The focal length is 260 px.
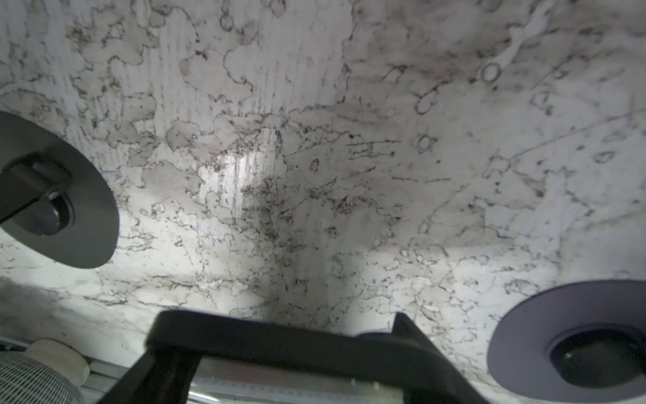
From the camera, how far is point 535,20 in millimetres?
79

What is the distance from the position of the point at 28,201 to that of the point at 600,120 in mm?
221

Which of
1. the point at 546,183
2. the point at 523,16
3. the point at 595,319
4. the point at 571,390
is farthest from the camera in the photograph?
the point at 571,390

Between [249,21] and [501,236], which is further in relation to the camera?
[501,236]

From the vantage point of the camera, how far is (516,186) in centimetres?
10.3

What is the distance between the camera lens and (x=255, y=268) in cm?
13.2

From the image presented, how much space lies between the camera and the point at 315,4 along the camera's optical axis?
7.8 centimetres

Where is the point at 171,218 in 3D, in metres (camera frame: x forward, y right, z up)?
(0.122, -0.076, -0.008)

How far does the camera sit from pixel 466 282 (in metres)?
0.127

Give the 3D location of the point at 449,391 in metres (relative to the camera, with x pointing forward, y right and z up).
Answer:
(0.067, 0.029, -0.041)

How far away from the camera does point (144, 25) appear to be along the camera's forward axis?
0.083 m

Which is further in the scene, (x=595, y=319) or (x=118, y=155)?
(x=595, y=319)

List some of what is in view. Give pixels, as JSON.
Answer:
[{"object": "phone", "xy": [297, 390]}]

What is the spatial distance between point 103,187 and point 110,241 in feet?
0.110

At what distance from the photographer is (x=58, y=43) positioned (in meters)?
0.087

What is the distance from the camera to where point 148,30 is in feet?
0.274

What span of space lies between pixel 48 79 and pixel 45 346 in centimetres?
19.4
